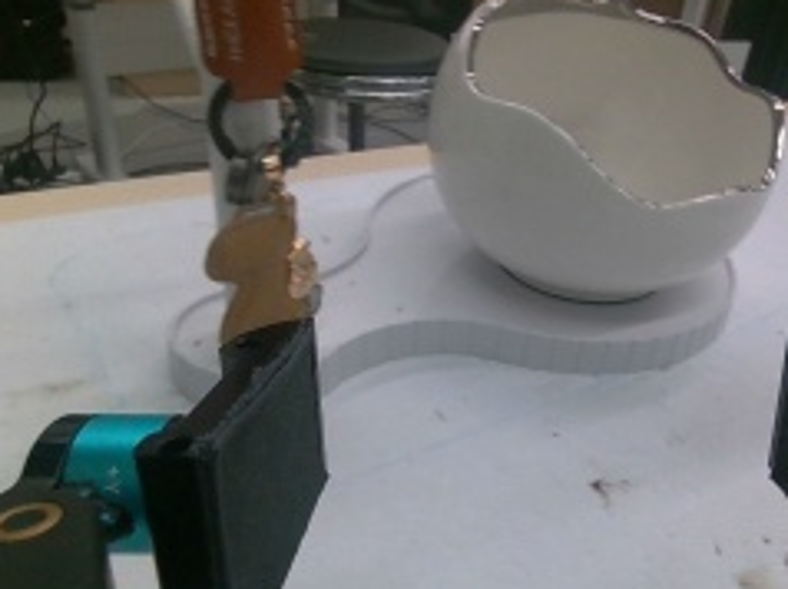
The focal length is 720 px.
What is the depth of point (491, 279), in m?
0.299
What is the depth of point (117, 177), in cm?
163.4
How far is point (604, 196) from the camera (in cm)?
23.6
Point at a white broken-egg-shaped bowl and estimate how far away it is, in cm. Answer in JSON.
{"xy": [610, 140], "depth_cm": 33.3}
